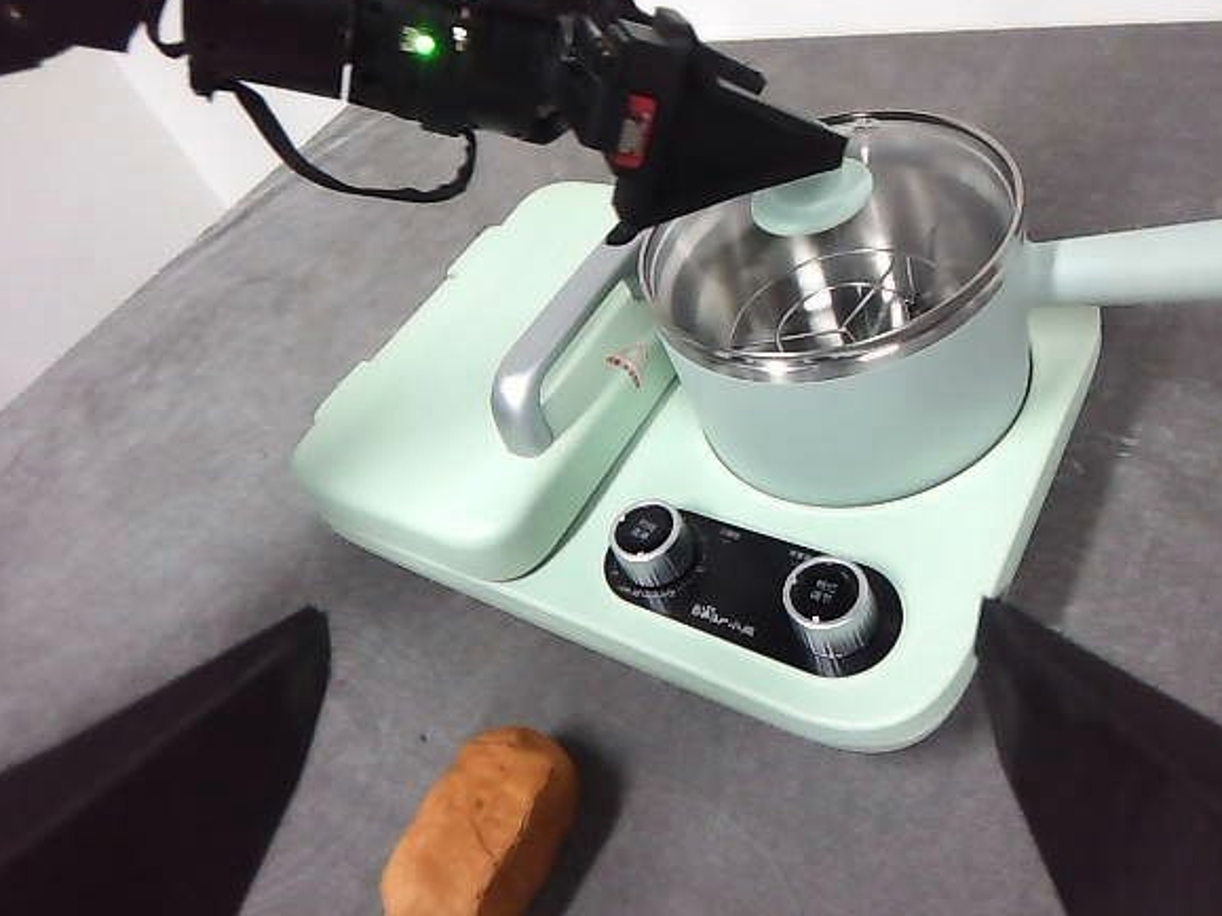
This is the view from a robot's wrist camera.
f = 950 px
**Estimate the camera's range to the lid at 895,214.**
~39 cm.

